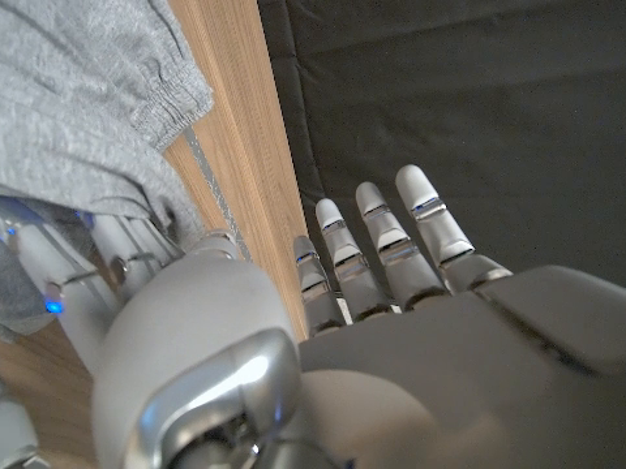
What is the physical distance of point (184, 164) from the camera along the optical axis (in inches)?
12.87

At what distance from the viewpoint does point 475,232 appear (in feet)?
2.128

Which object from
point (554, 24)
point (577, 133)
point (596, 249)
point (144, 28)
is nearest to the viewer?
point (144, 28)

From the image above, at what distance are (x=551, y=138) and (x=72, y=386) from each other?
0.700m

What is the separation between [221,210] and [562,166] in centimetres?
57.4

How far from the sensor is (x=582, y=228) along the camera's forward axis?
0.588 meters

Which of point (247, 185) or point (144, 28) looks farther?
point (247, 185)

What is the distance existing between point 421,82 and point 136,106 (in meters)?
0.449

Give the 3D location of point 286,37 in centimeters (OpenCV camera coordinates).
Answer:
(-4.6, -29.7, 48.8)

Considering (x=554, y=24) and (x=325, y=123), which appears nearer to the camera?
(x=554, y=24)

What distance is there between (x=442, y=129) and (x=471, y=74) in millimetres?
84

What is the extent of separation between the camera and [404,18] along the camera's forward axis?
457 millimetres

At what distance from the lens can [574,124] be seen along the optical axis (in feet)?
1.622

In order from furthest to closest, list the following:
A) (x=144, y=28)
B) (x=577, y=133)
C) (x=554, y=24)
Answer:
(x=577, y=133) → (x=554, y=24) → (x=144, y=28)

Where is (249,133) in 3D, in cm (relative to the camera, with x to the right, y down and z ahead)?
(-10.4, -14.9, 46.8)

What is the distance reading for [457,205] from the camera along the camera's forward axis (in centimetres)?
62.1

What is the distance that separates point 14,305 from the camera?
6.63 inches

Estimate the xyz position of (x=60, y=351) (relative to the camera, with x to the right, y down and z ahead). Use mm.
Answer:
(-189, 80, 199)

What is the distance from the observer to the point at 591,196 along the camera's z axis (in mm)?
548

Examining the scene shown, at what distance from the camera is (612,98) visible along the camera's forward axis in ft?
1.517

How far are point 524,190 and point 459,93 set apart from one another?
21.8cm

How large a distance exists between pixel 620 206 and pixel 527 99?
0.254 m

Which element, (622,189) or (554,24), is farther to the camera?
(622,189)
